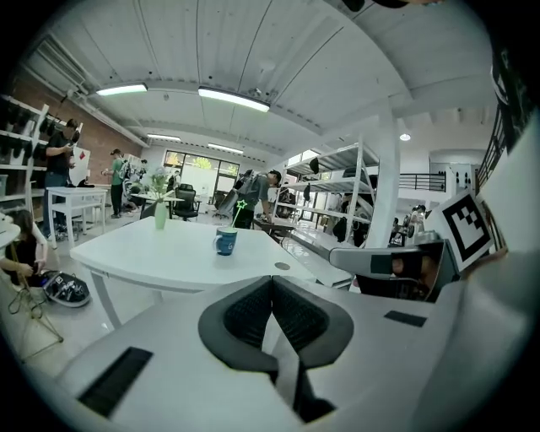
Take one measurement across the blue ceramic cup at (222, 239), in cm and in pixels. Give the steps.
Actual span ≈ 7.8 cm
Endpoints: (215, 238), (235, 243)
Span in the image = sqrt((235 - 215)^2 + (243 - 238)^2) = 21 px
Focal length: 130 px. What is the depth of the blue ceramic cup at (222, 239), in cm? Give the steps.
Distance from the camera = focal length * actual span / span in the image = 130 * 7.8 / 21 = 48.3 cm
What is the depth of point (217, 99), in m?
2.306
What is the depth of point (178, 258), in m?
0.392
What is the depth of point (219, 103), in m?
2.441
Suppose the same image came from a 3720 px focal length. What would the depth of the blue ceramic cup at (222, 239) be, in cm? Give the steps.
Distance from the camera = focal length * actual span / span in the image = 3720 * 7.8 / 21 = 1381.7 cm
